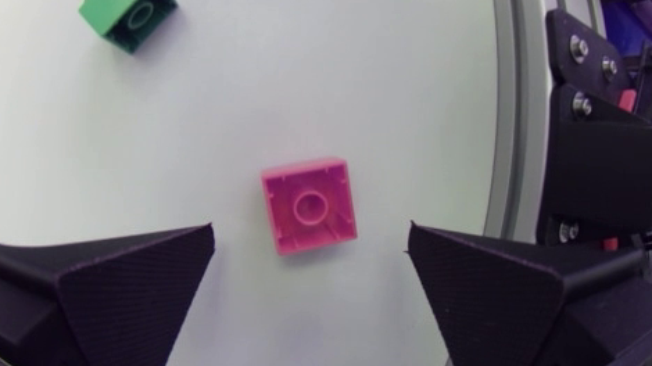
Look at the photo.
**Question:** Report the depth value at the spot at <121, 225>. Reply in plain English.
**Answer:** Looks like 14.0 cm.

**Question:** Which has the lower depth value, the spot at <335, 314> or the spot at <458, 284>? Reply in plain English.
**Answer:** The spot at <458, 284> is nearer.

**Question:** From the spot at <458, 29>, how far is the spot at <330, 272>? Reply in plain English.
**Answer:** Around 15.4 cm.

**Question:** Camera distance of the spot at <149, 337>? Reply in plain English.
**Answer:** Estimated at 6.6 cm.

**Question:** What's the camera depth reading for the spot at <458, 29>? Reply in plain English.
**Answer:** The camera is 15.7 cm from the spot at <458, 29>.

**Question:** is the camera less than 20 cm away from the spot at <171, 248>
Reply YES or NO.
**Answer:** YES

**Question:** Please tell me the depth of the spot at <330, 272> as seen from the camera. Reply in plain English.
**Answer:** Around 16.1 cm.

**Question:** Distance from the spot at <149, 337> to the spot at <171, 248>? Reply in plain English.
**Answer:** Close to 2.6 cm.

